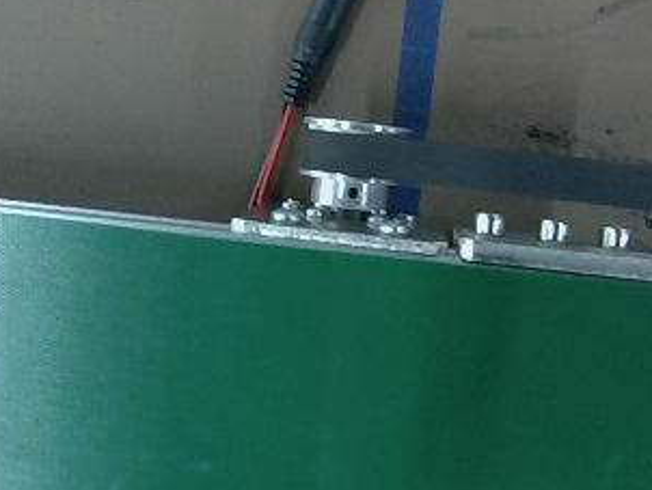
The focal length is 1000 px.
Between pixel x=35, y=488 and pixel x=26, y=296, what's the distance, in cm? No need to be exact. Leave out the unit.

5

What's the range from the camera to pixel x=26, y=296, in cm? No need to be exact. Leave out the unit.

23

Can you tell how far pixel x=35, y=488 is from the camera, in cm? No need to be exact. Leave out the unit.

23

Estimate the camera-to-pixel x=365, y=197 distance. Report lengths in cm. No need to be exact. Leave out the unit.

25

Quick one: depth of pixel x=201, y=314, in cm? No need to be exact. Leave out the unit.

23

